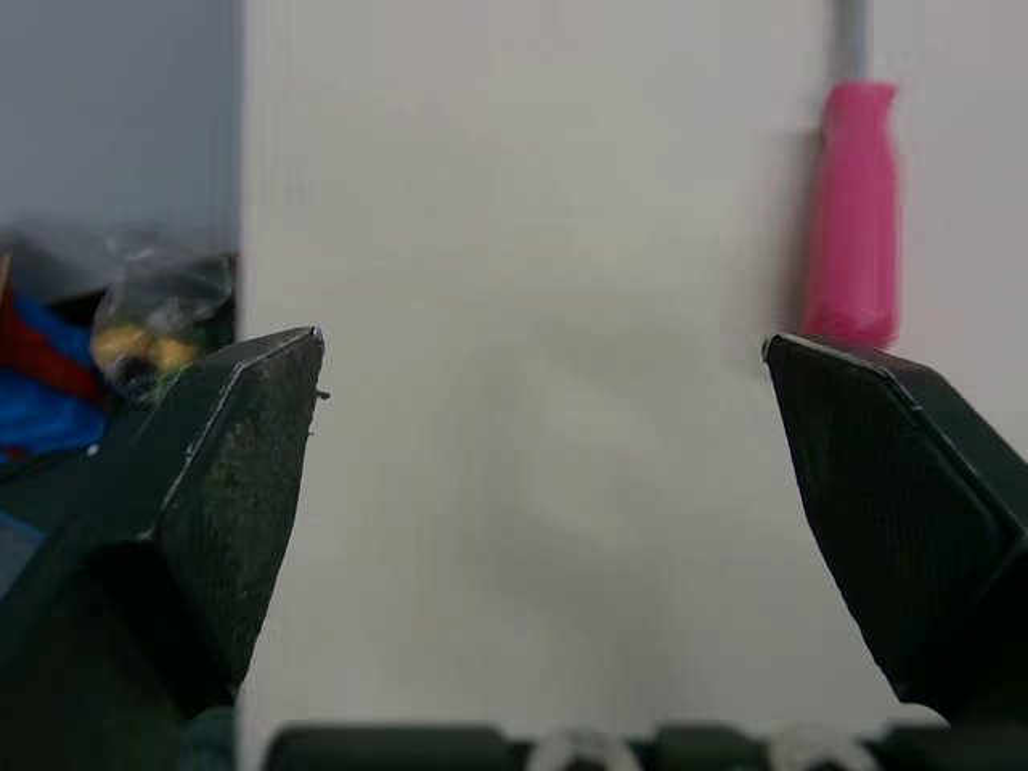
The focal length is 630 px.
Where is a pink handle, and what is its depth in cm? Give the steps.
Location: (852, 281)
Edges: (815, 208), (897, 216)
Apparent span = √((897 − 815)² + (216 − 208)²) = 82 px
Physical span ≈ 2.2 cm
Distance = focal length × physical span / apparent span = 630 × 2.2 / 82 = 16.9 cm
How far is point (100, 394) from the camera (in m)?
0.884
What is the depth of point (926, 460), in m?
0.063
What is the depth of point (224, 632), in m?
0.063
